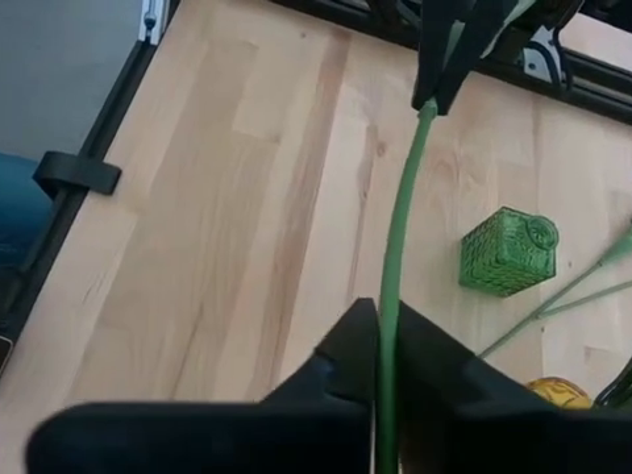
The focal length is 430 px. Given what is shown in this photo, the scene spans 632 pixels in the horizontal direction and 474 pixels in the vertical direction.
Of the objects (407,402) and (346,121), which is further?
(346,121)

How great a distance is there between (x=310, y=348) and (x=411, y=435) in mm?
273

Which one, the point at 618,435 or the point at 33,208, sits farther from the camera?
the point at 33,208

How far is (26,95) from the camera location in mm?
1282

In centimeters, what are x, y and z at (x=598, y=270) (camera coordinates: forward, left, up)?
(43.0, -29.9, -3.6)

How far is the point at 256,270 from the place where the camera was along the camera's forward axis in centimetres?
35.8

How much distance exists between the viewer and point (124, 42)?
141.7cm

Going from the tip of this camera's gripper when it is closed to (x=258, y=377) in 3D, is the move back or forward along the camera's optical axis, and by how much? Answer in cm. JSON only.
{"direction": "forward", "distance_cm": 21.9}

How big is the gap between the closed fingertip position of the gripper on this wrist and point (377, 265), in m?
0.276

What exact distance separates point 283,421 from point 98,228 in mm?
356

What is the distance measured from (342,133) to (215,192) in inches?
5.60

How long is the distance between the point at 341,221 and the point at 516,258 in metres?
0.153

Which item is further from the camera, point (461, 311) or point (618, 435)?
point (461, 311)

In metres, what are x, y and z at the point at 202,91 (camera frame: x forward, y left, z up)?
(0.414, 0.108, 0.139)

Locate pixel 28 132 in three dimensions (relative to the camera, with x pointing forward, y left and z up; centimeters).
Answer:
(123.8, 80.8, 29.4)

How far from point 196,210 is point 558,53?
1.544ft

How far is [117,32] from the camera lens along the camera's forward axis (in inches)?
56.35

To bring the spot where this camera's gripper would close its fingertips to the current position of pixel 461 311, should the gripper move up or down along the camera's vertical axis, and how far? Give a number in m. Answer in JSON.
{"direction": "down", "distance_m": 0.049}

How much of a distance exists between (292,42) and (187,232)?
9.61 inches

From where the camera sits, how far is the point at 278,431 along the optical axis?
0.113 feet

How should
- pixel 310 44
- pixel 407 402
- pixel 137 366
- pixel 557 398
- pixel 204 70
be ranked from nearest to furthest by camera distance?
pixel 407 402 → pixel 557 398 → pixel 137 366 → pixel 204 70 → pixel 310 44

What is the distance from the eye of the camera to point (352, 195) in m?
0.404

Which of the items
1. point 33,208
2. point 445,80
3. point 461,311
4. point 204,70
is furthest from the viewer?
point 33,208

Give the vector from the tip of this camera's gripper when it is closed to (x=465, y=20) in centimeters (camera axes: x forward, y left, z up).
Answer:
(3.0, -3.2, 9.1)

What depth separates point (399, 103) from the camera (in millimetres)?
460

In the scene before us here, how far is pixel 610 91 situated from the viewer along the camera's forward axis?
1.725ft

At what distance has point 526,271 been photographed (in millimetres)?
336
